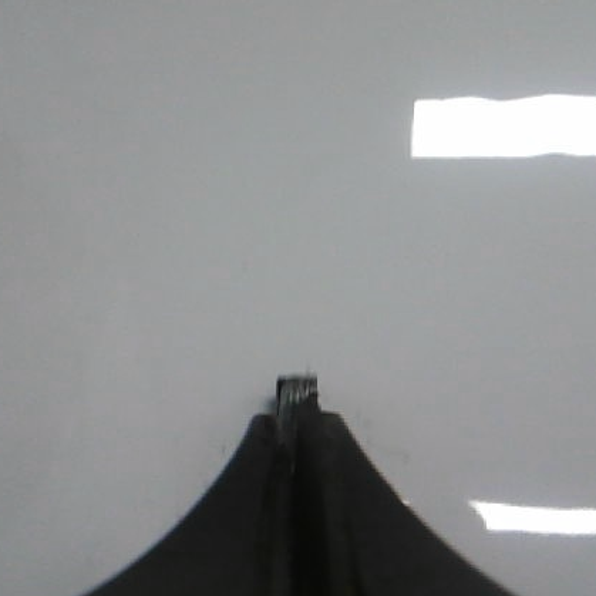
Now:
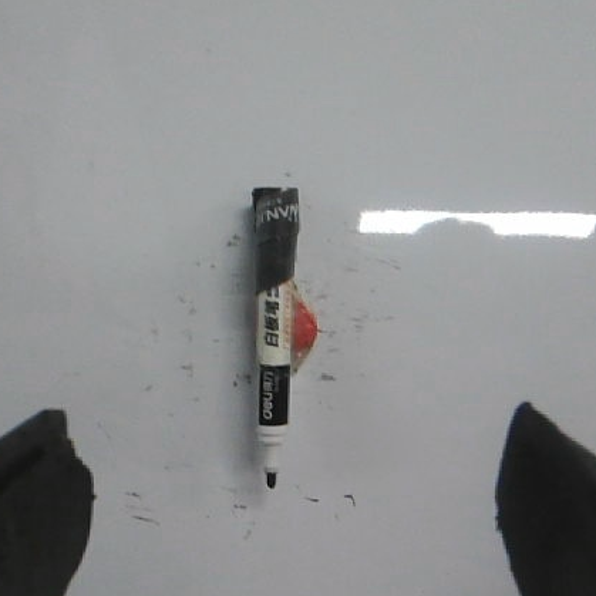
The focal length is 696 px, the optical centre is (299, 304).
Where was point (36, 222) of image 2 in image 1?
[85, 413]
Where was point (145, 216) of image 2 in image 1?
[182, 410]
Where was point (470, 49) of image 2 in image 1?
[458, 283]
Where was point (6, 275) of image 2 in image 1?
[50, 460]
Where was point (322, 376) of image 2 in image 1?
hidden
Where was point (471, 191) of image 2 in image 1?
[468, 395]
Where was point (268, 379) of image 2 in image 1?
hidden
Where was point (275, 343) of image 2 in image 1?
hidden
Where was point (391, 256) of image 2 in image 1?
[400, 451]
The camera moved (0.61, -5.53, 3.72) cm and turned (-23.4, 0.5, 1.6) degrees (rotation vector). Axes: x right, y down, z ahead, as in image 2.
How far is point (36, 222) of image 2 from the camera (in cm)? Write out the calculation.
Match in image 1: (85, 413)
Lens distortion: small
With the camera's turn undone = (85, 413) rotated by (23.4, -0.5, -1.6) degrees = (73, 130)
Parallax in y = 130 - 222 = -92 px
Pixels from centre = 130 - 304 = -174 px
Depth = (focal length * move down - pixels from centre * move ahead) / parallax = (696 * (-5.53) - (-174) * 3.72) / (-92) = (-3848.88 - (-647.28)) / (-92) = -3201.6 / (-92) = 34.8 cm
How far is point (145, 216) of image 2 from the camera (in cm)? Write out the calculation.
Match in image 1: (182, 410)
Lens distortion: small
With the camera's turn undone = (182, 410) rotated by (23.4, -0.5, -1.6) degrees = (172, 124)
Parallax in y = 124 - 216 = -92 px
Pixels from centre = 124 - 304 = -180 px
Depth = (focal length * move down - pixels from centre * move ahead) / parallax = (696 * (-5.53) - (-180) * 3.72) / (-92) = (-3848.88 - (-669.6)) / (-92) = -3179.28 / (-92) = 34.6 cm
